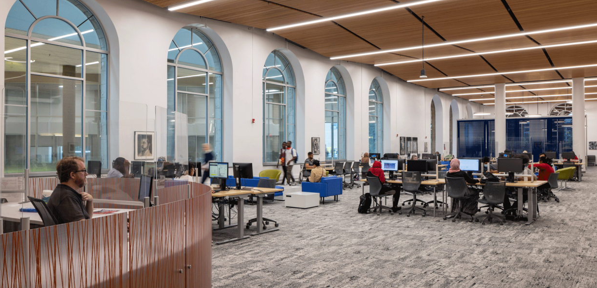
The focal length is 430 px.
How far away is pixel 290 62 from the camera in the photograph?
48.4ft

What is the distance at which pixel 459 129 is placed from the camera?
2439 cm

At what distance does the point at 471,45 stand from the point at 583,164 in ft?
31.0

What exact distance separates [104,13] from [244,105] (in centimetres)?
455

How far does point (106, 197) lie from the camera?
3.92 metres

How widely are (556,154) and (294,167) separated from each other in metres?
14.1

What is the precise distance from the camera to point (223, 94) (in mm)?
12283

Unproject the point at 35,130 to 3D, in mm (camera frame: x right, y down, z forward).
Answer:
(-1792, -92, 2983)

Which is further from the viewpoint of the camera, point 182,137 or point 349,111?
point 349,111

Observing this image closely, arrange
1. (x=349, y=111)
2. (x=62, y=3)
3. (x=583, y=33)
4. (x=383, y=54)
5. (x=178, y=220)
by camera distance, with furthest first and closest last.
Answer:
(x=349, y=111) > (x=383, y=54) > (x=583, y=33) > (x=62, y=3) > (x=178, y=220)

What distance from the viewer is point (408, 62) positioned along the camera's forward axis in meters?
15.6

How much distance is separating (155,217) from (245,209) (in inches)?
257

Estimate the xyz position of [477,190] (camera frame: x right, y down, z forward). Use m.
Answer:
(3.35, 0.87, 8.07)

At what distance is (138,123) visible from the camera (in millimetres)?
3420

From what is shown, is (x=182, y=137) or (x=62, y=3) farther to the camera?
(x=62, y=3)

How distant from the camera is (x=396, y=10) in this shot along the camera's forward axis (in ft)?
31.4

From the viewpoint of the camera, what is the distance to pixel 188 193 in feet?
12.0

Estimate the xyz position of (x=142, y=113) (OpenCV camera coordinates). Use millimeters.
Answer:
(-1214, -234, 3395)

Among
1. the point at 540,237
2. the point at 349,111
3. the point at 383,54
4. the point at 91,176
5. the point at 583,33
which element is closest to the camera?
the point at 91,176

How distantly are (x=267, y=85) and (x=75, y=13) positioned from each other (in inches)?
244

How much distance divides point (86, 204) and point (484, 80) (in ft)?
64.1

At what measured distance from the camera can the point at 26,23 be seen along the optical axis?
8053 millimetres

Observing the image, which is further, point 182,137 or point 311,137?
point 311,137
